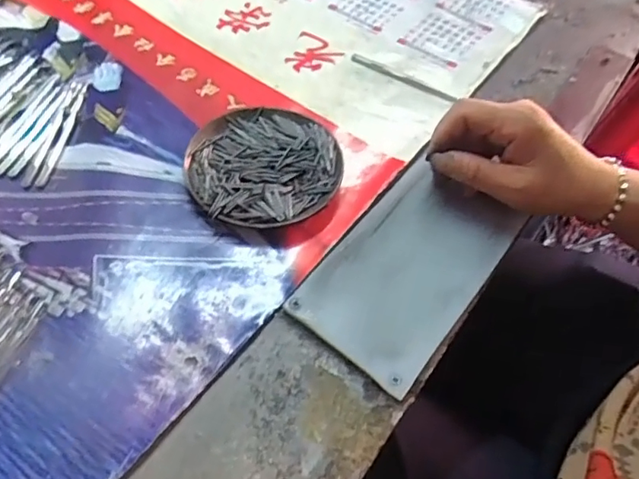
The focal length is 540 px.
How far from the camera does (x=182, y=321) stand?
0.346m

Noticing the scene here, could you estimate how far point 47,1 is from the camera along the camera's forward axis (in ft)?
1.698

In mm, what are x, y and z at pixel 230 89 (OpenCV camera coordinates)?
(-79, -133, 473)

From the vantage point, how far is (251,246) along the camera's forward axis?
0.385m

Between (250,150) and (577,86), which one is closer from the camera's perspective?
(250,150)

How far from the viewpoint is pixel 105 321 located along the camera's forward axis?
0.340 m

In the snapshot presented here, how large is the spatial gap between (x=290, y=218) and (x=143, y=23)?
27.4 cm

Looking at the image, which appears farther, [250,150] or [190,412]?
[250,150]

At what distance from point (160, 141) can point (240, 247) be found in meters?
0.119

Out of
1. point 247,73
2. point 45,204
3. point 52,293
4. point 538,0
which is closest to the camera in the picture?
point 52,293

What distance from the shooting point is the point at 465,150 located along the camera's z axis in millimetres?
381

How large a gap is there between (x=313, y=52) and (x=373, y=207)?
0.188m

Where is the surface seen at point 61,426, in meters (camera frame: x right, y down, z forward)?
(-0.151, 0.109, 0.305)

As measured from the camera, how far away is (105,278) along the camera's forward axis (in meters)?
0.357

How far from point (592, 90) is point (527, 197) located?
0.655ft

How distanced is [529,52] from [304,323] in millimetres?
350

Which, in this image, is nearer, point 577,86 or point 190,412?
point 190,412

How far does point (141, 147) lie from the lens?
1.383 feet

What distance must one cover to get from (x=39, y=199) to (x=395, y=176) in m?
0.271

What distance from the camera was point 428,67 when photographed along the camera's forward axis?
0.499 meters

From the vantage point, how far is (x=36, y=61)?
18.37 inches

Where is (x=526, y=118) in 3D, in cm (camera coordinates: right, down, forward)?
(13.4, -7.9, 36.1)

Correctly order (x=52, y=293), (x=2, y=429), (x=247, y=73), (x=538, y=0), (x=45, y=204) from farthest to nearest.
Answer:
(x=538, y=0) → (x=247, y=73) → (x=45, y=204) → (x=52, y=293) → (x=2, y=429)
